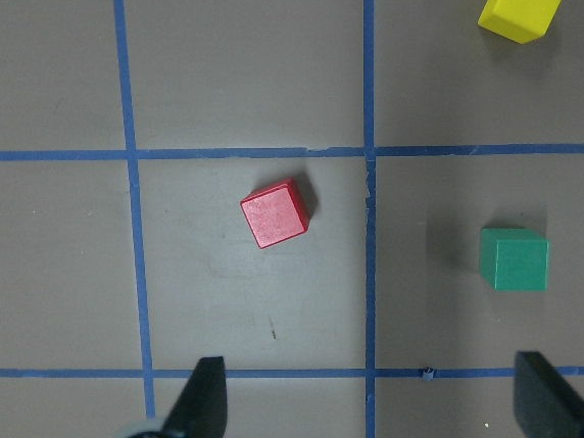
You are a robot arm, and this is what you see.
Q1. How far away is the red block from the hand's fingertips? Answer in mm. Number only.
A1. 286

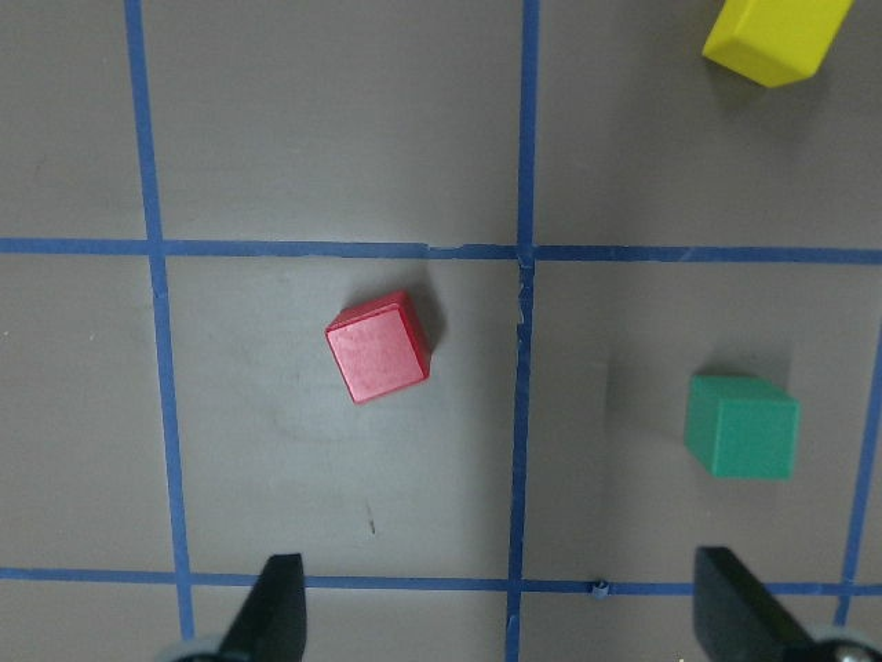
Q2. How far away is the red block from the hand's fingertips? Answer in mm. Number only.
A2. 230

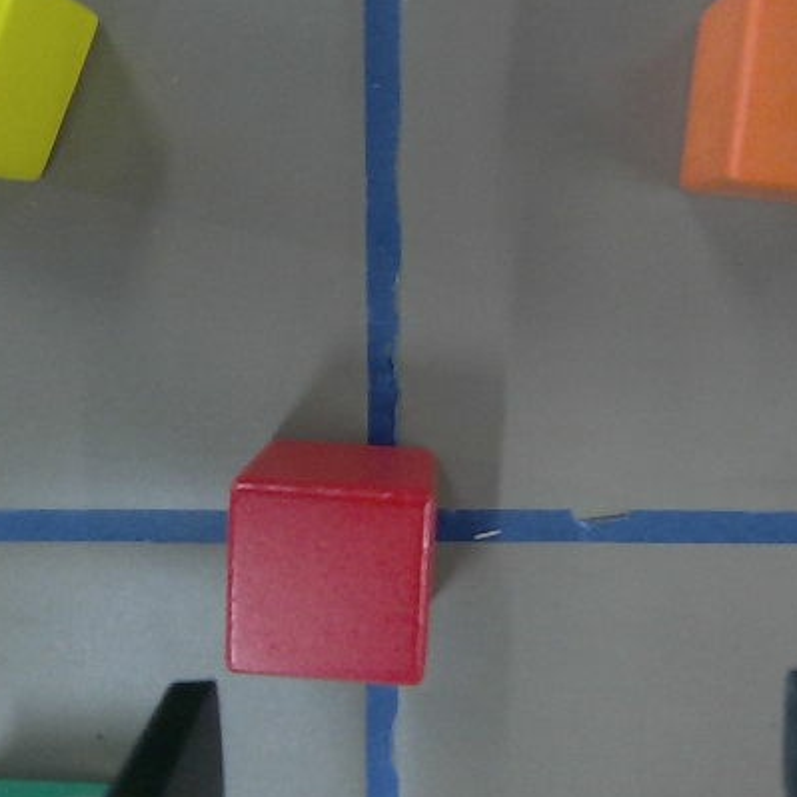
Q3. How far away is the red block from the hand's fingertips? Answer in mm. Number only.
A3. 73

